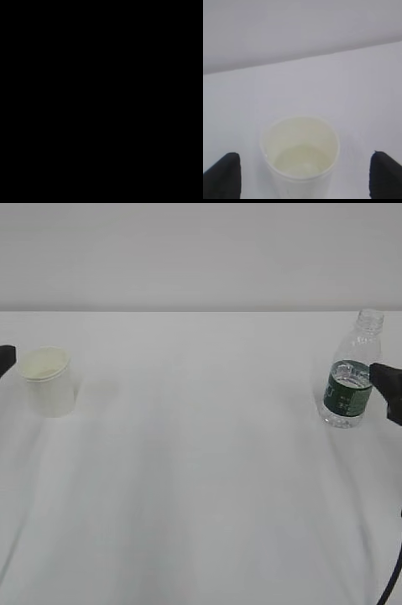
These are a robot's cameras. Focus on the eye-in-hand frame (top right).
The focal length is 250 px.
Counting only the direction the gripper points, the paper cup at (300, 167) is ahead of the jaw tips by 17.1 cm.
